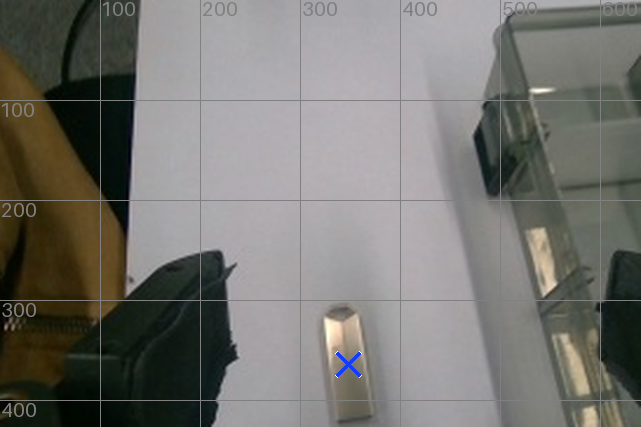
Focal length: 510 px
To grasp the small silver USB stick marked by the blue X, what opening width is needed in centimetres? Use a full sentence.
From the image, the width of the small silver USB stick marked by the blue X is estimated at 1.4 centimetres.
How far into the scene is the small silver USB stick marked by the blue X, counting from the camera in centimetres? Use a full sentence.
Looking through the camera, the small silver USB stick marked by the blue X is about 16.7 centimetres away.
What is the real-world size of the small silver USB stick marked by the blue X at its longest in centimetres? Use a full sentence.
Based on the photo, the length of the small silver USB stick marked by the blue X is estimated at 3.6 centimetres.
